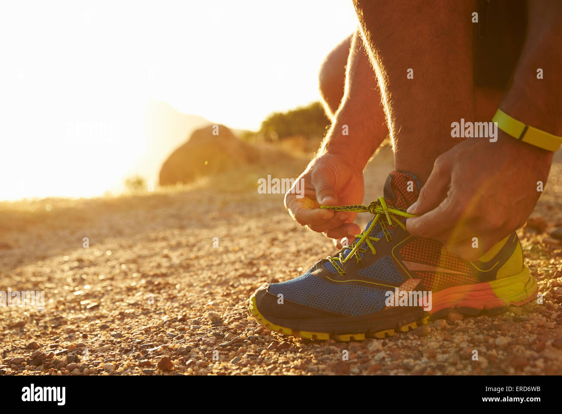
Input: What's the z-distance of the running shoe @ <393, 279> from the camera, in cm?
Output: Its depth is about 60.1 cm.
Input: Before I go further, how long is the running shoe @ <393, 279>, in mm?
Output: I'd put the running shoe @ <393, 279> at 285 mm.
